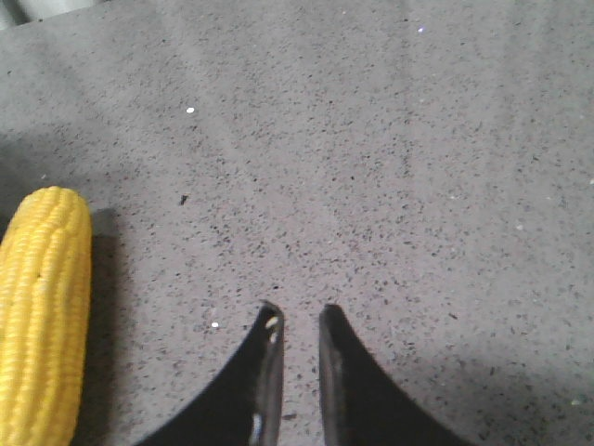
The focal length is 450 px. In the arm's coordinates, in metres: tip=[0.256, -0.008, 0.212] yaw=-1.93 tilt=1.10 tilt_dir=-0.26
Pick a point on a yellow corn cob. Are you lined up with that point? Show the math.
Yellow corn cob: pixel (46, 243)
Spot straight below the gripper: (352, 443)
Error right in the picture ~ -0.142 m
Error up in the picture ~ 0.093 m
Picture right, in the arm's axes = (cos(yaw), sin(yaw)) = (cos(-1.93), sin(-1.93)) = (-0.352, -0.936)
Picture up, in the arm's axes = (-sin(yaw), cos(yaw)) = (0.936, -0.352)
Move = error right * picture right + error up * picture up = -0.142 * (-0.352, -0.936) + 0.093 * (0.936, -0.352) = (0.137, 0.100) m
Goal = tip + move = (0.256, -0.008) + (0.137, 0.100) = (0.393, 0.092) m
Distance to move = sqrt(0.137**2 + 0.100**2) = 0.170 m
Lined up (within 0.02 m)? 0.170 >= 0.02, so no
